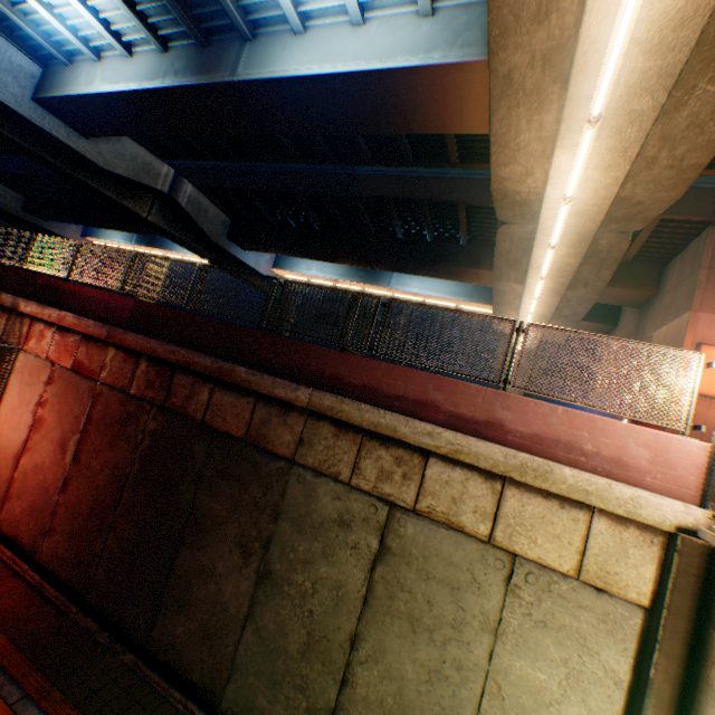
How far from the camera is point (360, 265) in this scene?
2238 centimetres

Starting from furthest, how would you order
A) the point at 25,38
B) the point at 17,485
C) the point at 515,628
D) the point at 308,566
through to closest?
the point at 25,38, the point at 17,485, the point at 308,566, the point at 515,628

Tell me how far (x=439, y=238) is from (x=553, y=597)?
56.1ft

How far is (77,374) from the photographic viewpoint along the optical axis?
9.55 meters

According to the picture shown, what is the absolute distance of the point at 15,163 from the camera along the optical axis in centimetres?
2955

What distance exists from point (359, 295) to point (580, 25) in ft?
17.0

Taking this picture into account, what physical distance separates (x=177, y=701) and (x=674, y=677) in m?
7.99

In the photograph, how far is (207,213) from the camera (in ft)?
74.3

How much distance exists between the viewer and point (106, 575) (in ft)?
26.2

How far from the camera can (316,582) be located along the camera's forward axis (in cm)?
632

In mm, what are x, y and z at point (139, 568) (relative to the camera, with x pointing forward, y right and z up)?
(7711, -4711, -4542)

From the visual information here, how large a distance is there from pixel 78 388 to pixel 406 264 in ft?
51.8

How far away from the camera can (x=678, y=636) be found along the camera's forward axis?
4332 mm

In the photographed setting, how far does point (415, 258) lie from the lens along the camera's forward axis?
63.4 feet

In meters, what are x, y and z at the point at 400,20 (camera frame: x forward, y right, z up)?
(8.49, 1.02, 8.00)

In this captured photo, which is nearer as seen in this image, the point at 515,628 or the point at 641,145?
the point at 515,628

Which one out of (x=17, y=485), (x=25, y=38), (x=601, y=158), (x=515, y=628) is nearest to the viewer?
(x=515, y=628)

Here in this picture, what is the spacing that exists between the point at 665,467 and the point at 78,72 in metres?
20.8

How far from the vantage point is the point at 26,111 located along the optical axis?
14070mm

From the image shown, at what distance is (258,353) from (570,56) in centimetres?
794

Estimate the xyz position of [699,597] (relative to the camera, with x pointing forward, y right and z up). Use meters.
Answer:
(4.33, 4.15, -2.90)

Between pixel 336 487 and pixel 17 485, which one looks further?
pixel 17 485

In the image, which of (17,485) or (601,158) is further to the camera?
(17,485)
